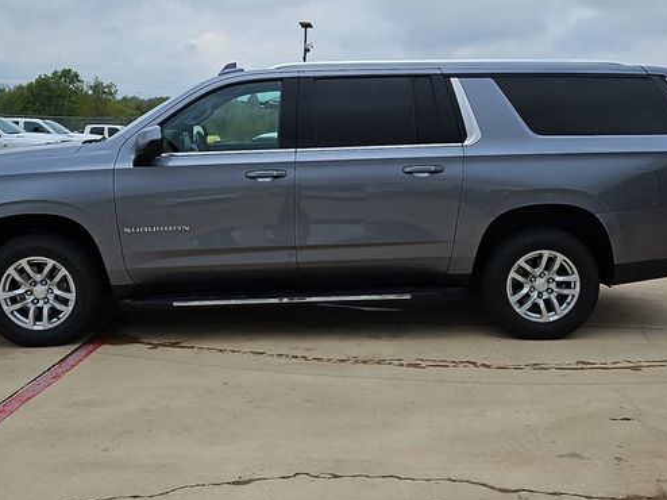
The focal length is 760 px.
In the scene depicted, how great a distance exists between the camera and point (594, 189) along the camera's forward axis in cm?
537

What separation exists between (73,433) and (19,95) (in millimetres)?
58619

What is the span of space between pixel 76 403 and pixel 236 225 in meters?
1.59

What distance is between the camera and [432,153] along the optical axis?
5.32m

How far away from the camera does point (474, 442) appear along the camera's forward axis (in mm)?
3854

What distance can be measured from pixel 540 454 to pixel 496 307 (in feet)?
6.11

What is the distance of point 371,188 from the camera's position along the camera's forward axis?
5.26 meters

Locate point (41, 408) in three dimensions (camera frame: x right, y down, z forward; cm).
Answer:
(-165, 89, 428)

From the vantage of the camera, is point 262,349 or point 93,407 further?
point 262,349

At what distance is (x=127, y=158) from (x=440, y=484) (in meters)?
3.10

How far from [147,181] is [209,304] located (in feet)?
3.12

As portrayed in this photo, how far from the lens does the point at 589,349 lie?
5406 millimetres

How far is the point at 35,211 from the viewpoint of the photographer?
5.16 metres

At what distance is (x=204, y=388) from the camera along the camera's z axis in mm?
4582

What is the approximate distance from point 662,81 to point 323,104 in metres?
2.51

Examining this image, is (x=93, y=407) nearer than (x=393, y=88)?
Yes

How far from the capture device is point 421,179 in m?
5.29

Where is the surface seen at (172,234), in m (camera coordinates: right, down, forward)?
(-1.12, -0.11, 5.23)

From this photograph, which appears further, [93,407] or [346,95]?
[346,95]

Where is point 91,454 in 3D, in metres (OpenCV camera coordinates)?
(-1.18, 0.99, 3.71)

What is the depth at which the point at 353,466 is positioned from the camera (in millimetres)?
3582
